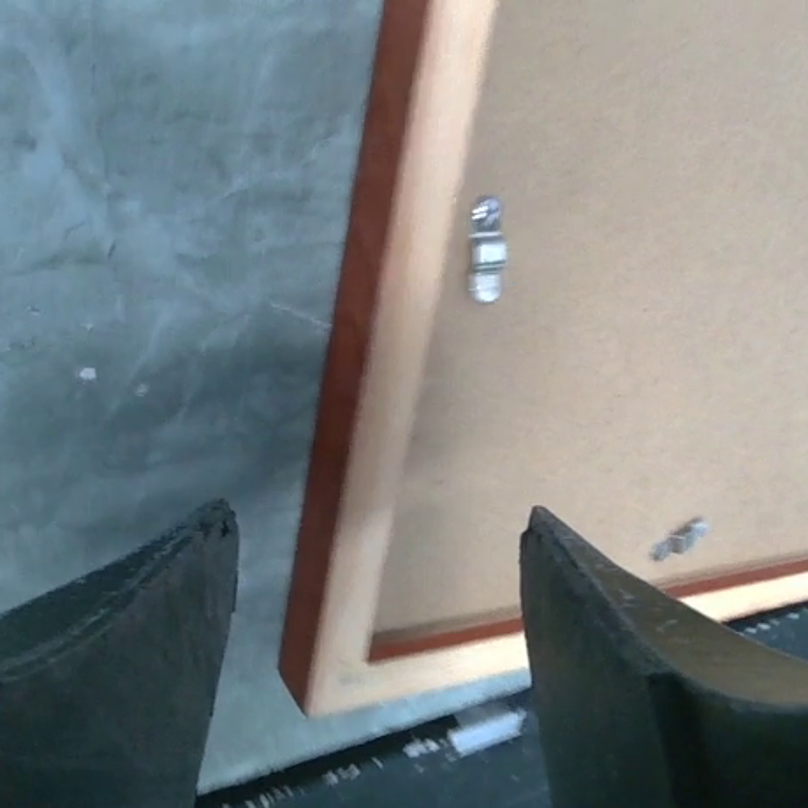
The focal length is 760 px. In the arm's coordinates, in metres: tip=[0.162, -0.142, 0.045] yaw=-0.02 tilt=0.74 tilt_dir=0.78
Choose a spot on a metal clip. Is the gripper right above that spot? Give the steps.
Metal clip: pixel (486, 238)
Going straight down, the gripper lands at: (319, 467)
Error right in the picture ≈ 0.044 m
Error up in the picture ≈ 0.048 m
Picture right, in the arm's axes = (cos(yaw), sin(yaw)) = (cos(-0.02), sin(-0.02)) = (1.000, -0.020)
Picture up, in the arm's axes = (-sin(yaw), cos(yaw)) = (0.020, 1.000)
Move = error right × picture right + error up × picture up = 0.044 × (1.000, -0.020) + 0.048 × (0.020, 1.000) = (0.045, 0.047) m
Target = tip + move = (0.162, -0.142) + (0.045, 0.047) = (0.207, -0.095) m
Length of the move = √(0.045² + 0.047²) = 0.065 m
Lined up (within 0.02 m)? 0.065 ≥ 0.02, so no
